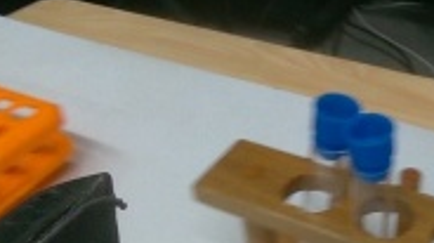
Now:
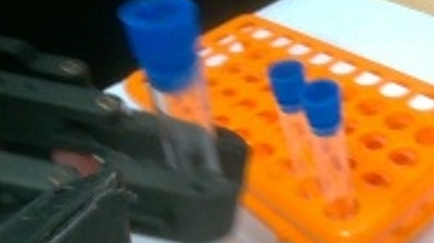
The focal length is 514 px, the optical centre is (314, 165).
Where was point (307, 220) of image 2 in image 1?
out of view
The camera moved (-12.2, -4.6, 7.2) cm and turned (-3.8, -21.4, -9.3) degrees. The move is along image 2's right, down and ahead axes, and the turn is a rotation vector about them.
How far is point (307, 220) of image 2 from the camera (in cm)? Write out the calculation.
Match in image 1: out of view, so can't triangulate
Depth ≈ 24.8 cm
